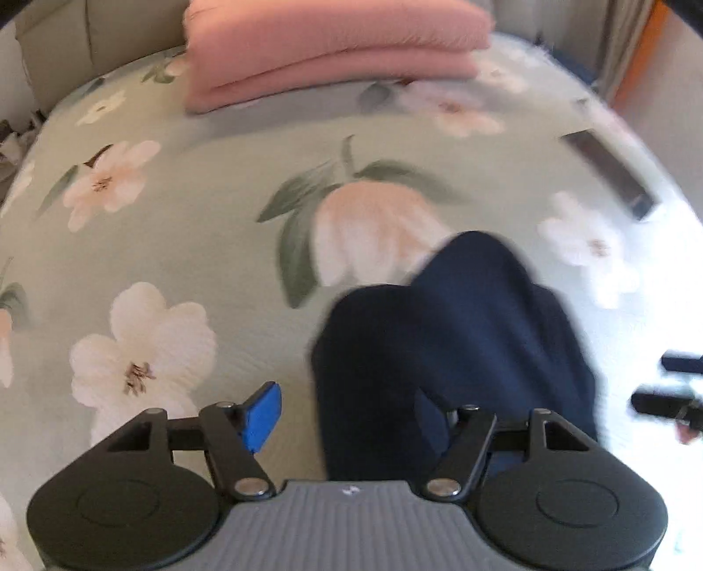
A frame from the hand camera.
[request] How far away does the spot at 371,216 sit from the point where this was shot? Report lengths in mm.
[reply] 388 mm
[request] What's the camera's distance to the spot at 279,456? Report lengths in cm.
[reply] 26.8 cm
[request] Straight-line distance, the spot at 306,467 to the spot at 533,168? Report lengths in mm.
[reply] 541 mm
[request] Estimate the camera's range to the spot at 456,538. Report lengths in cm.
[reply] 4.4 cm
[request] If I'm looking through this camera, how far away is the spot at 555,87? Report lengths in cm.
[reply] 65.2 cm
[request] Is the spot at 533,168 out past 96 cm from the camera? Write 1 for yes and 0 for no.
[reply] 0
